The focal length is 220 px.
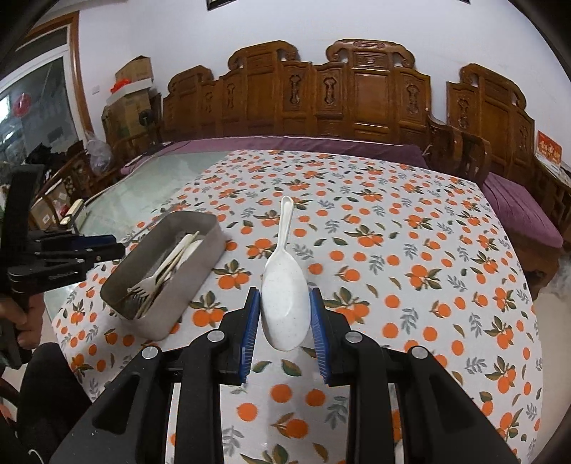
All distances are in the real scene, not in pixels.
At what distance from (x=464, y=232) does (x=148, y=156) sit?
186.1 cm

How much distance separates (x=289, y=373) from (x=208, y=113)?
176.5cm

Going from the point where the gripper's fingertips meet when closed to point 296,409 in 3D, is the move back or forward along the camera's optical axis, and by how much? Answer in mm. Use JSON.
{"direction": "forward", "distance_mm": 40}

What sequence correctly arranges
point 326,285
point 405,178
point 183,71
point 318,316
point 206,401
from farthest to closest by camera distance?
point 183,71 → point 405,178 → point 326,285 → point 318,316 → point 206,401

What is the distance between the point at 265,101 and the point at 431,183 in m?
1.186

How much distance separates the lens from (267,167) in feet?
1.966

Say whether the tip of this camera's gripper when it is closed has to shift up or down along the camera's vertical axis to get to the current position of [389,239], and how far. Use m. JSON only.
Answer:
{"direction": "up", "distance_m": 0.039}

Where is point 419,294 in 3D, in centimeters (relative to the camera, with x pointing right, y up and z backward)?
(18.3, -7.2, -25.1)

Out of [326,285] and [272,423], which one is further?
[326,285]

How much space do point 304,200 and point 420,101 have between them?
3.519 ft

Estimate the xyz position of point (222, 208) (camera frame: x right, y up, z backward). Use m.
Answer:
(-0.133, 0.069, -0.454)

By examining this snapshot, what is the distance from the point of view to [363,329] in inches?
9.03

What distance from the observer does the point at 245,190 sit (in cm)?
50.5

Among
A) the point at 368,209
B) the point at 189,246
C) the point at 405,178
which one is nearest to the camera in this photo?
the point at 189,246

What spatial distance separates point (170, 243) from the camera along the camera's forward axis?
14.66 inches

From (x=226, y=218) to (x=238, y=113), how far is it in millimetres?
1266

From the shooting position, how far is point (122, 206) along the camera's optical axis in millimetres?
559

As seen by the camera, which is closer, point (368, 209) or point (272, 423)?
point (272, 423)

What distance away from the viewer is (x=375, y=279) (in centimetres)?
28.0

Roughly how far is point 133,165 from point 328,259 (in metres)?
1.636

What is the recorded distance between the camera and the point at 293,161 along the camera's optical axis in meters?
0.615

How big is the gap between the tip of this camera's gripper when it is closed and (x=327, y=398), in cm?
13.5

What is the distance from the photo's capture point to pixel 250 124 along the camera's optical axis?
1.341m

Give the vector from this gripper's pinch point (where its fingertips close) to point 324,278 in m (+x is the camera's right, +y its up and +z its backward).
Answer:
(0.053, -0.015, -0.163)

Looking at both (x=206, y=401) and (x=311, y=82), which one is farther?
(x=311, y=82)

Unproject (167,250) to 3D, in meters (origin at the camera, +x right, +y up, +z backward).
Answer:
(-0.214, -0.018, -0.365)

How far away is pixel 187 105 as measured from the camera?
146.0cm
